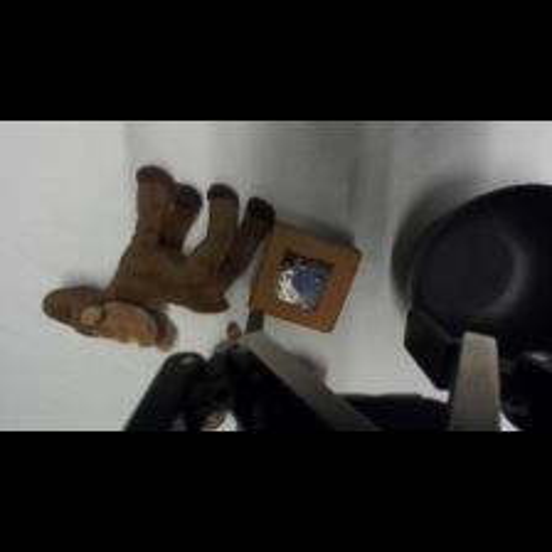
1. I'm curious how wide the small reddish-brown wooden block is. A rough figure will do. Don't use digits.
Three inches.
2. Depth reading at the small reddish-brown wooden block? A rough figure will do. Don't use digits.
Eleven inches.
